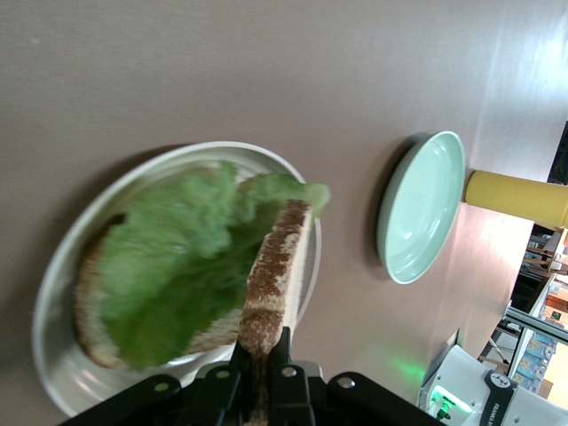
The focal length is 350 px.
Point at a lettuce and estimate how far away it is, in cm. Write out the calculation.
Location: (177, 257)
Endpoints: (114, 341), (249, 179)
Span in pixels = √((249 - 114)² + (341 - 179)²) = 211 px
True span ≈ 12.2 cm
Depth = focal length · true span / span in pixels = 350 · 12.2 / 211 = 20.2 cm
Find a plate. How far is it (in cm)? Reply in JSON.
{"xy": [53, 293], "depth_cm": 16.3}
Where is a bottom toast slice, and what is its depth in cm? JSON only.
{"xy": [90, 311], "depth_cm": 18.0}
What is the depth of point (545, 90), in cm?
77.2
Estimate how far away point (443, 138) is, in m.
0.41
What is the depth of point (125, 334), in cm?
18.8
